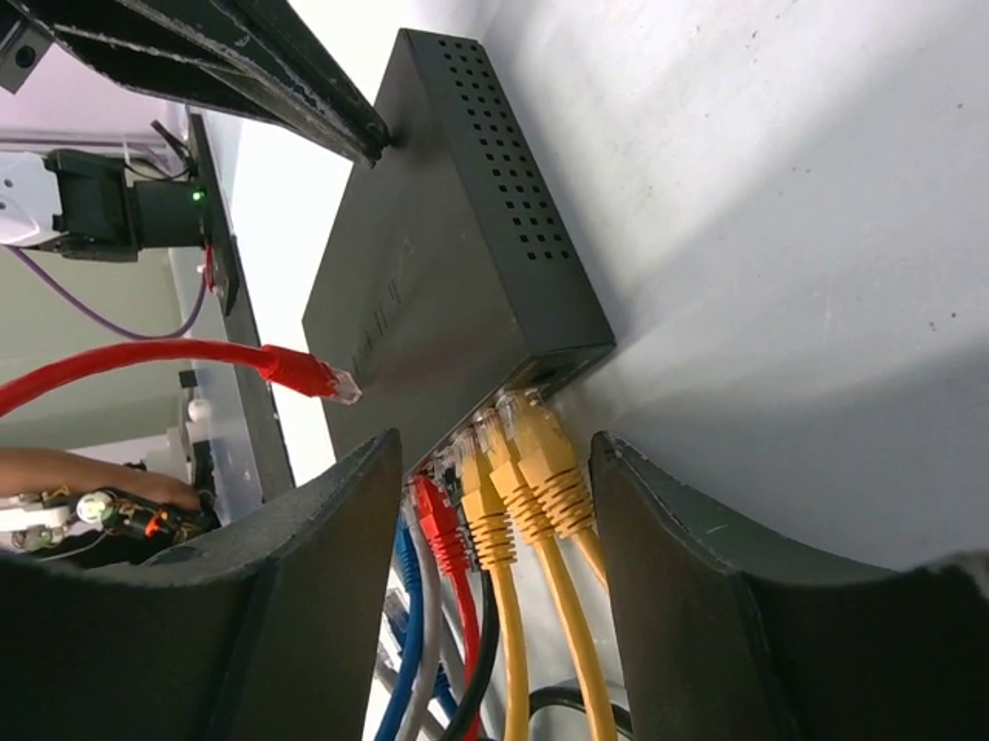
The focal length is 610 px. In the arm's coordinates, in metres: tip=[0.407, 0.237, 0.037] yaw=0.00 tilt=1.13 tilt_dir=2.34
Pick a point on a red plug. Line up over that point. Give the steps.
Red plug: at (433, 507)
Spot straight below the gripper: (521, 437)
Gap right in the picture ~ -0.052 m
Gap up in the picture ~ -0.037 m
Picture right, in the arm's axes = (cos(yaw), sin(yaw)) = (cos(0.00), sin(0.00)) = (1.000, 0.000)
Picture up, in the arm's axes = (-sin(yaw), cos(yaw)) = (0.000, 1.000)
Move = gap right * picture right + gap up * picture up = -0.052 * (1.000, 0.000) + (-0.037) * (0.000, 1.000) = (-0.052, -0.037) m
New position = tip + move = (0.407, 0.237) + (-0.052, -0.037) = (0.355, 0.200) m
Length of the move = sqrt((-0.052)**2 + (-0.037)**2) = 0.064 m
Already lined up (within 0.02 m)? 0.064 >= 0.02, so no
